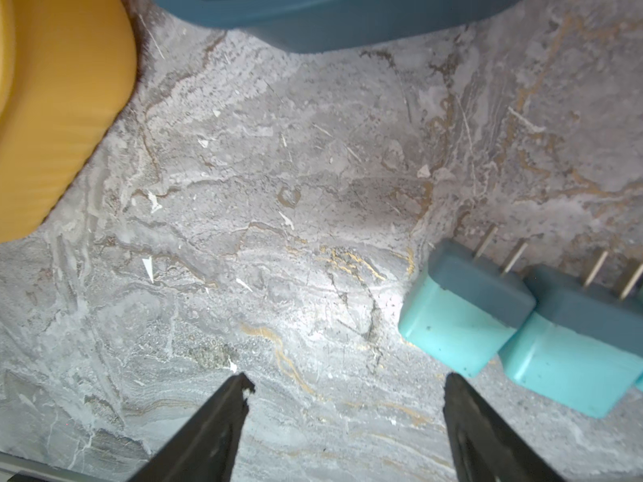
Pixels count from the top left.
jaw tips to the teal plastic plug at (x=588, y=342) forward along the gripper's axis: 1.5 cm
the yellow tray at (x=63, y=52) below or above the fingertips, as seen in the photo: above
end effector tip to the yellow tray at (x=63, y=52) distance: 19.5 cm
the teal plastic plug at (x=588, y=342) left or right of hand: right
